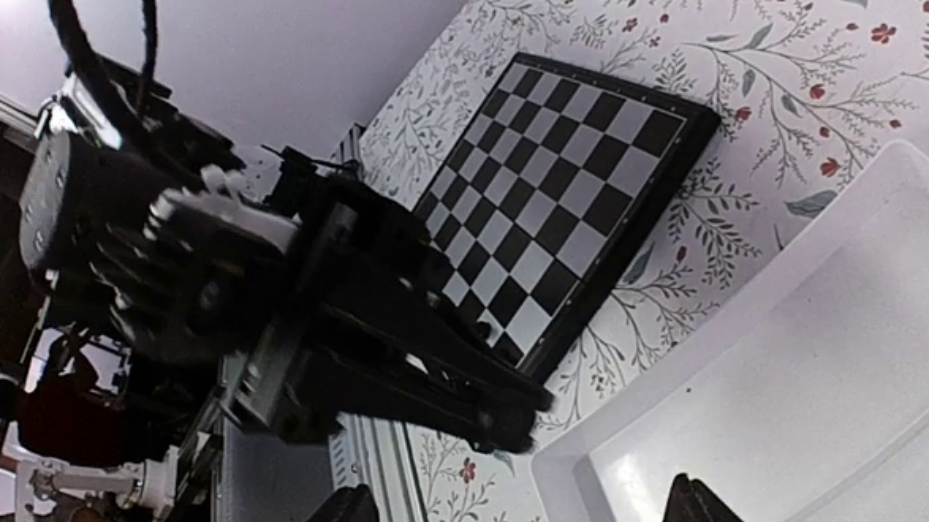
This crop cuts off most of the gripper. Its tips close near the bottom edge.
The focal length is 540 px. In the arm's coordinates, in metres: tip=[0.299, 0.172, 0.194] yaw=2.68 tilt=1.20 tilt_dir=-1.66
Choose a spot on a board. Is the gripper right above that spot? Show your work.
Board: pixel (554, 193)
Going straight down, the gripper lands at: (796, 504)
Error right in the picture ≈ -0.120 m
Error up in the picture ≈ 0.245 m
Picture right, in the arm's axes = (cos(yaw), sin(yaw)) = (cos(2.68), sin(2.68)) = (-0.895, 0.445)
Picture up, in the arm's axes = (-sin(yaw), cos(yaw)) = (-0.445, -0.895)
Move = error right × picture right + error up × picture up = -0.120 × (-0.895, 0.445) + 0.245 × (-0.445, -0.895) = (-0.002, -0.273) m
New position = tip + move = (0.299, 0.172) + (-0.002, -0.273) = (0.297, -0.101) m
Length of the move = √((-0.002)² + (-0.273)²) = 0.273 m
Lined up (within 0.02 m)? 0.273 ≥ 0.02, so no
